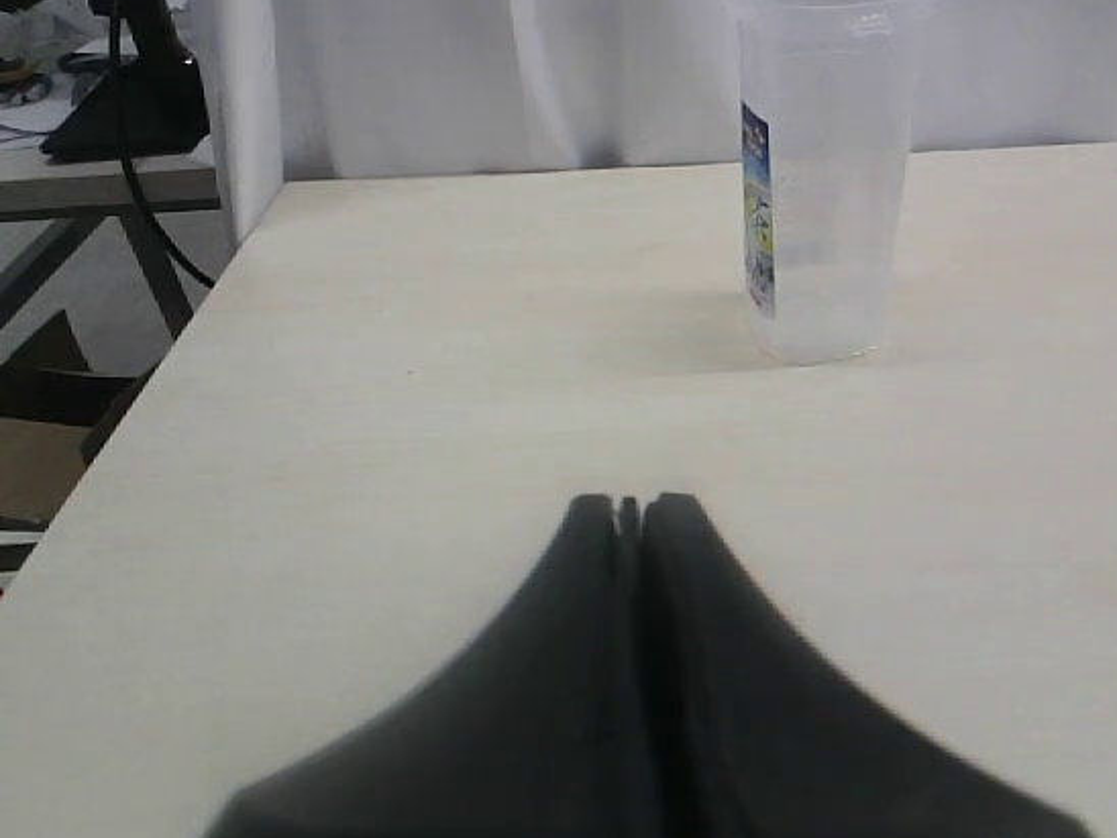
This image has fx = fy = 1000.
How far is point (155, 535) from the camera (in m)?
0.400
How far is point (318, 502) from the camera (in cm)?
41.1
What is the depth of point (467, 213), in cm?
63.4
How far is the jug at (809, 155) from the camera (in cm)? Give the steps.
Physical size ≈ 7.2 cm
Opposite edges: (739, 143), (904, 172)
Size in pixels = √((904 - 739)² + (172 - 143)²) = 168 px
Depth = focal length × physical size / size in pixels = 1000 × 7.2 / 168 = 42.9 cm
